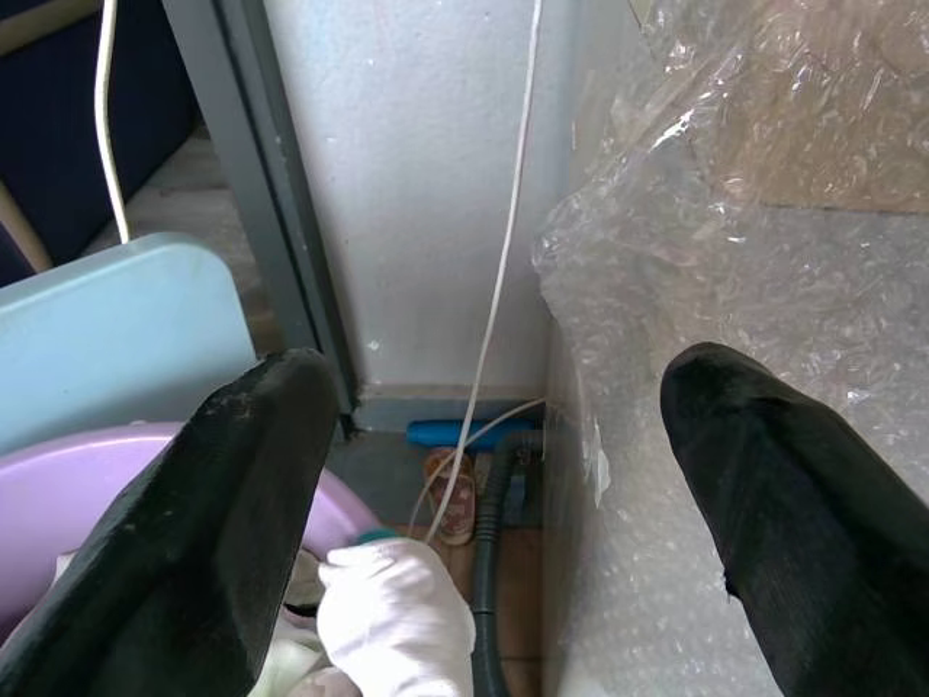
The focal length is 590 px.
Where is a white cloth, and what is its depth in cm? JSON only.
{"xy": [395, 625], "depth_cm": 25.0}
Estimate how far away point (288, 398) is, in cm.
8.1
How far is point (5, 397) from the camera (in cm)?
34.8
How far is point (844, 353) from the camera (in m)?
0.141
